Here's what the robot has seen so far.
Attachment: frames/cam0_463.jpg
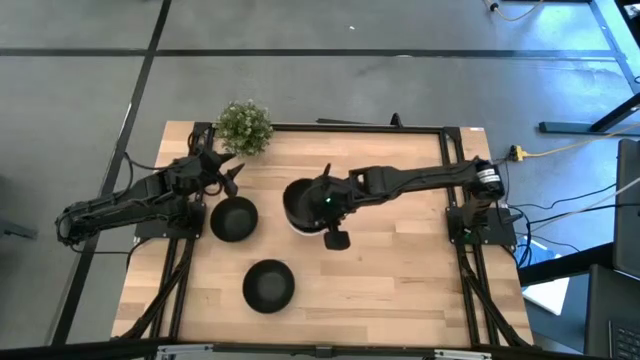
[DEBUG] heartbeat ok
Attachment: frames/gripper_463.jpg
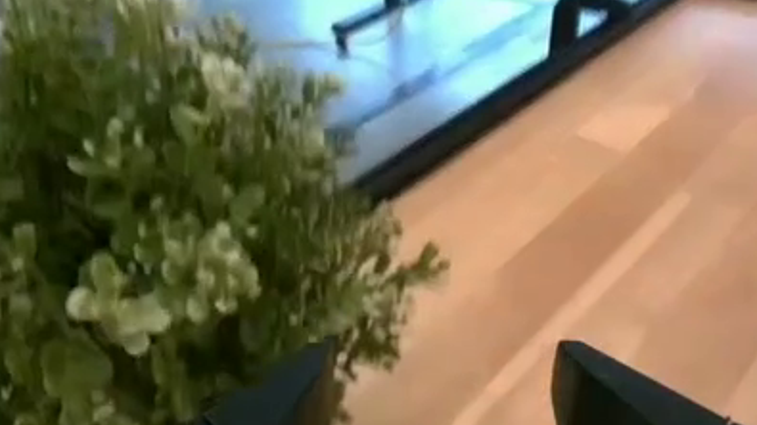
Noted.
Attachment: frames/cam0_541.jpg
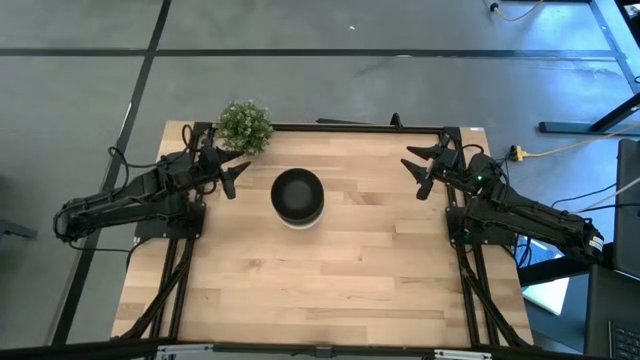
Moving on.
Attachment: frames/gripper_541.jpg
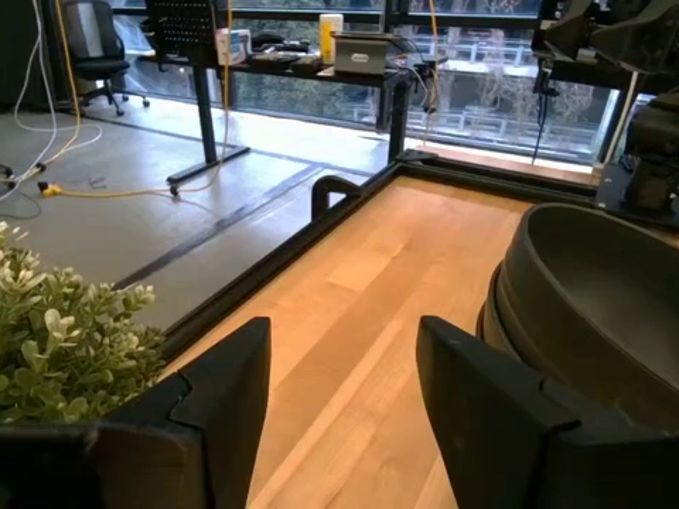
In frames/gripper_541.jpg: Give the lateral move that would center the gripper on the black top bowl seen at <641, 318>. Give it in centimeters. Right 18.6 centimetres
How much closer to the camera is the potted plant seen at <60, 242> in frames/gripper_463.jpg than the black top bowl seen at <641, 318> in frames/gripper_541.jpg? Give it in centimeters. 9.9 centimetres
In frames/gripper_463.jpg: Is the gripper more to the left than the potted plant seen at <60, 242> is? No
